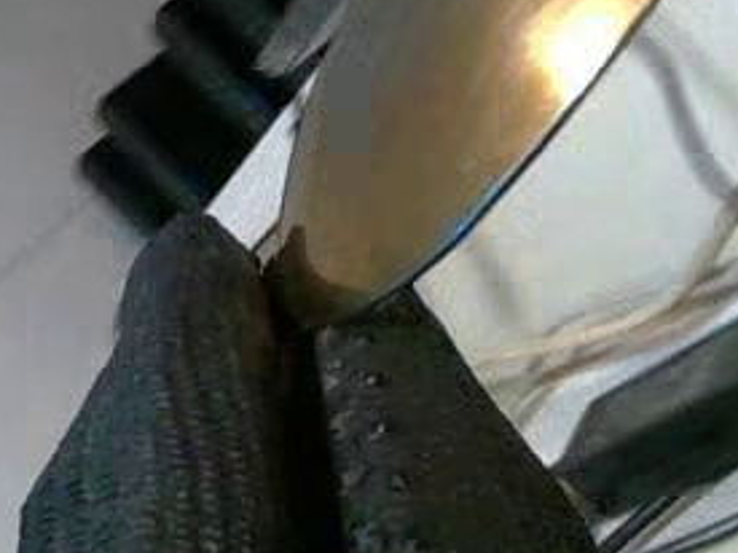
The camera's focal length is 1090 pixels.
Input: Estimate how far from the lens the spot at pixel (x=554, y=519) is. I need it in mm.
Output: About 67 millimeters.
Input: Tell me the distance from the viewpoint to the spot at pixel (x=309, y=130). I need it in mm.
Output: About 90 millimeters.
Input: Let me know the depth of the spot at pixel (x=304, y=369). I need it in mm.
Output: About 79 millimeters.
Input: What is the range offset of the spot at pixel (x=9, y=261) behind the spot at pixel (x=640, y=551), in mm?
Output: About 389 millimeters.
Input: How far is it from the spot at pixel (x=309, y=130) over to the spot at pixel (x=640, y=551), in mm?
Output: About 417 millimeters.
